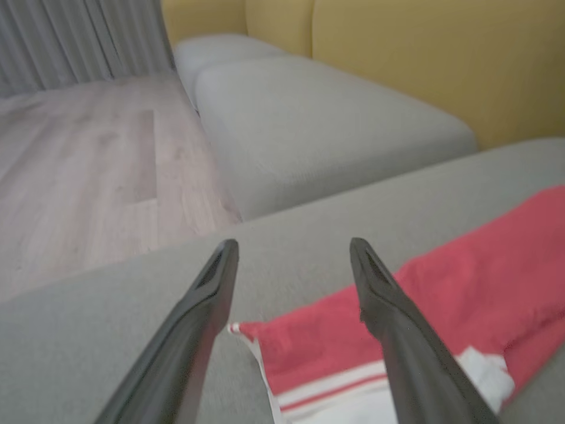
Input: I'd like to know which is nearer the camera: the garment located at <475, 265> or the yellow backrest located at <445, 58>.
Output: the garment
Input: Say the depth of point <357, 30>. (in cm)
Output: 109.4 cm
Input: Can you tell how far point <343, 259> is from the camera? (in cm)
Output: 30.5 cm
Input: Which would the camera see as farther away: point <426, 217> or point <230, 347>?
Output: point <426, 217>
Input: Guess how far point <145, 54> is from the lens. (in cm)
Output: 298.4 cm
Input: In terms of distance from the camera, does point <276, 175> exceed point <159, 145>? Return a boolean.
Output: false
